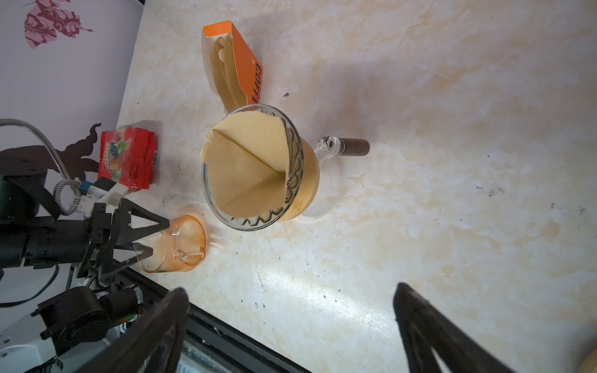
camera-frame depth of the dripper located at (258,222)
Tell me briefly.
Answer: 17.7 cm or so.
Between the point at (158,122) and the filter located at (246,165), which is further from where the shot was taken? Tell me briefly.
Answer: The point at (158,122) is the more distant one.
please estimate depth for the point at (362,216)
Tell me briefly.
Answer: The camera is 31.5 cm from the point at (362,216).
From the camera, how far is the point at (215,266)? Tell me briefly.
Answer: About 41.0 cm from the camera.
